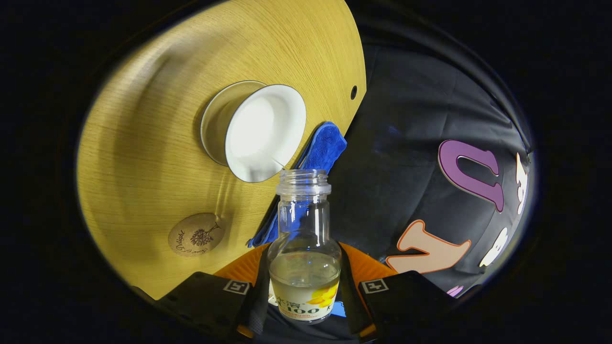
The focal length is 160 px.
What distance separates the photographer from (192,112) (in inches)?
3.88

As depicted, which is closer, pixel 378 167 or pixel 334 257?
pixel 334 257

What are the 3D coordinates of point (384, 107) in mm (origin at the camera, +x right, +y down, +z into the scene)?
(287, -290, 466)

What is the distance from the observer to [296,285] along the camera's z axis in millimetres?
87

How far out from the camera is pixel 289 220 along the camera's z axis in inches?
4.09

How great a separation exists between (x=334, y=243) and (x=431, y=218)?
1.533 feet

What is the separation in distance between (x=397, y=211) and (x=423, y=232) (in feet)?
0.424

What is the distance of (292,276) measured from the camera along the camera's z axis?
0.090 meters

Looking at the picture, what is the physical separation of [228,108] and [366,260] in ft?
0.616

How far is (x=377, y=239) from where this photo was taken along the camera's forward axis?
1.347 feet

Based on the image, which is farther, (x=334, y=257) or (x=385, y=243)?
(x=385, y=243)

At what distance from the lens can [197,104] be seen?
99 millimetres

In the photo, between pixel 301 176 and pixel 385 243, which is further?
pixel 385 243

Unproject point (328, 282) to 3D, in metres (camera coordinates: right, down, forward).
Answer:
(0.016, 0.091, 0.088)

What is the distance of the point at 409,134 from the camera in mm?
414

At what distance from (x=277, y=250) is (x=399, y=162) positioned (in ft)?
1.564

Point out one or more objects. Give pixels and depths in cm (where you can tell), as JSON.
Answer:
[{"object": "blue cloth", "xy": [325, 145], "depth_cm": 34.2}, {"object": "bottle", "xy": [303, 248], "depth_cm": 9.8}, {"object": "table", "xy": [143, 143]}, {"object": "cup", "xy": [260, 131]}, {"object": "coaster", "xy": [196, 235]}]

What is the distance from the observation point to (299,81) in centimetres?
19.5
